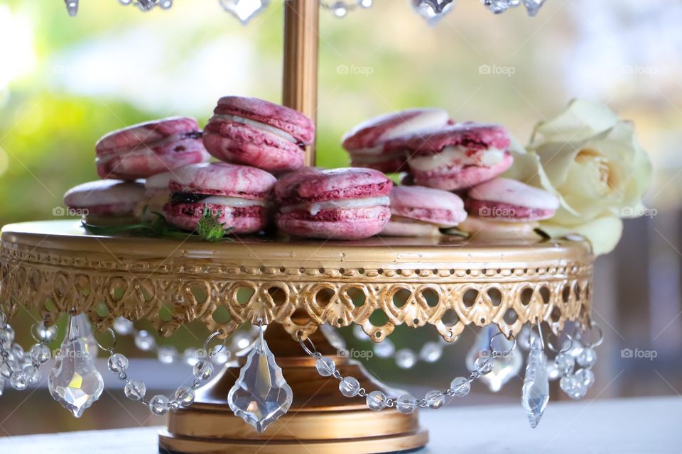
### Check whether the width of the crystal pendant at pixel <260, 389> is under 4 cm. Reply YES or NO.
YES.

